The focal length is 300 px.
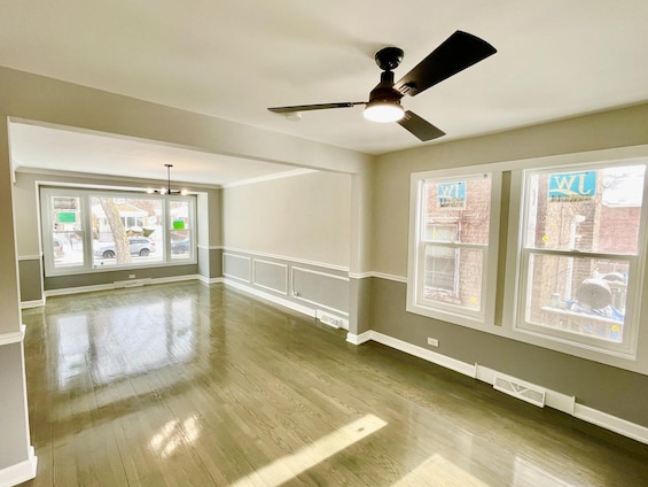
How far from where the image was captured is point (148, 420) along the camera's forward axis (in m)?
2.41

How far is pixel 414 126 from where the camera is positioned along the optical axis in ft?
6.22

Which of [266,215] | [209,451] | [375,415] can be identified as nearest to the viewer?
[209,451]

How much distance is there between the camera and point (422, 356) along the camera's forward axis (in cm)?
365

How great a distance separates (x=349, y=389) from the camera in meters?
2.97

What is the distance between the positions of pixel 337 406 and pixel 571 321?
85.8 inches

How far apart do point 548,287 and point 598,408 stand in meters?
1.00

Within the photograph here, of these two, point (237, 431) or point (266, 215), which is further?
point (266, 215)

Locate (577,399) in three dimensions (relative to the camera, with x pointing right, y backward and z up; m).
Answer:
(2.13, -2.64, -1.31)

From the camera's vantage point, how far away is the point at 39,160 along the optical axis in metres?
4.47

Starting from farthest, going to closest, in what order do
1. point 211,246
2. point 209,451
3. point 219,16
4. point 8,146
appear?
point 211,246, point 209,451, point 8,146, point 219,16

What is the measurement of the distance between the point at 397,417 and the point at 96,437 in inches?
93.0

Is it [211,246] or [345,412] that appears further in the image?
[211,246]

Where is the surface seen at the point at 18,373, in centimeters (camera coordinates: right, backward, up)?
(-192, -181, -82)

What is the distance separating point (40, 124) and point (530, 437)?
162 inches

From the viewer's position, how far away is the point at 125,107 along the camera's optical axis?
209cm

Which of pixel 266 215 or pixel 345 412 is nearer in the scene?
pixel 345 412

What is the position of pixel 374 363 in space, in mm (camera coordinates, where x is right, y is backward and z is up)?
(569, -3515, -1387)

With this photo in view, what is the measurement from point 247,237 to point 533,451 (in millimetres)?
5779

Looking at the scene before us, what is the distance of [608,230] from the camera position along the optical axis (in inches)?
99.7

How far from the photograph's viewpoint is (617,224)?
98.0 inches

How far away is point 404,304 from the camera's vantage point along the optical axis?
384cm

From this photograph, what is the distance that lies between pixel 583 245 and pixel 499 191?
799 millimetres
